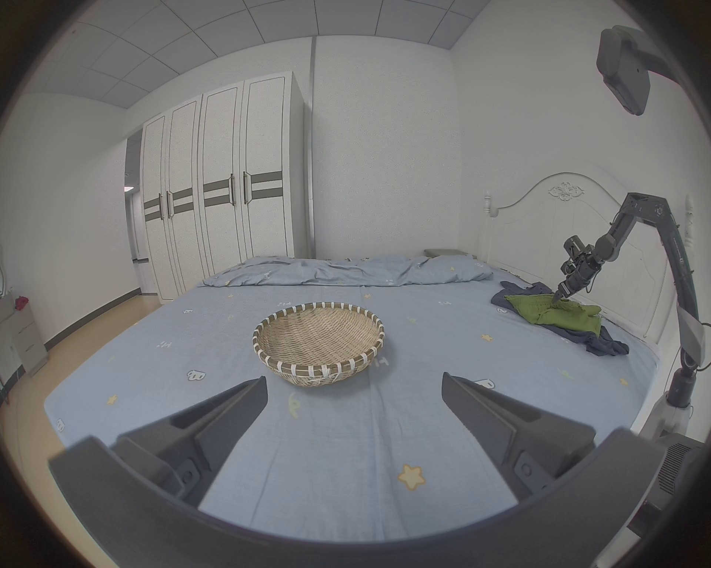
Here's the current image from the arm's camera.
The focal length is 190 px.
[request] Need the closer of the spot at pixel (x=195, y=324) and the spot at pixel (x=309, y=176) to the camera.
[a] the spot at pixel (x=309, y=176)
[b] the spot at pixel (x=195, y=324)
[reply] b
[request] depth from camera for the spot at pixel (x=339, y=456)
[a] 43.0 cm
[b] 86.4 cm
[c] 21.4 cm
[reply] c
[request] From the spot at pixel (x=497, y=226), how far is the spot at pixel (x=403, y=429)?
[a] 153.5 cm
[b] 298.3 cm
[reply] a
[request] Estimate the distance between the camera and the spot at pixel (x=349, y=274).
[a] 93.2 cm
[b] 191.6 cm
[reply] a
